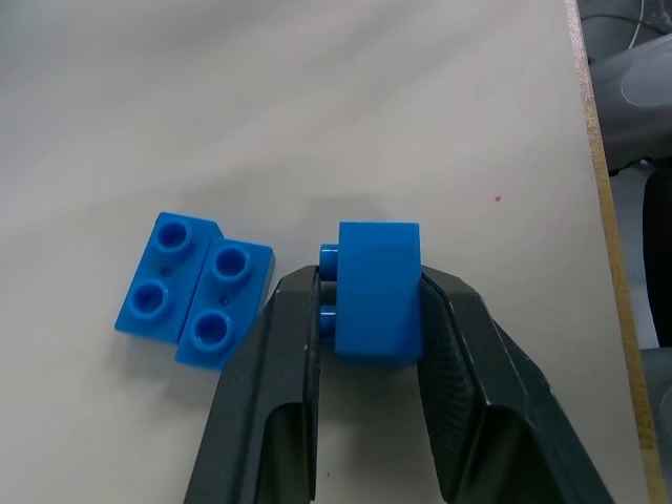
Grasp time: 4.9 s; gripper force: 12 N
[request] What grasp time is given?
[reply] 4.9 s
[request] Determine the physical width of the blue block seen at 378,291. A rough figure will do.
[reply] 2 cm
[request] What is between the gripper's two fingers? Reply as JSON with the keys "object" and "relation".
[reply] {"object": "blue toy brick", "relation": "between the gripper fingers"}
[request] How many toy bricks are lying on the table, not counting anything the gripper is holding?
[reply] Two
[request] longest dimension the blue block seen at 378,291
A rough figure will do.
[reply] 3 cm
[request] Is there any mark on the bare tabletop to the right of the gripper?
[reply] Yes, there is a small red spot on the pale surface.
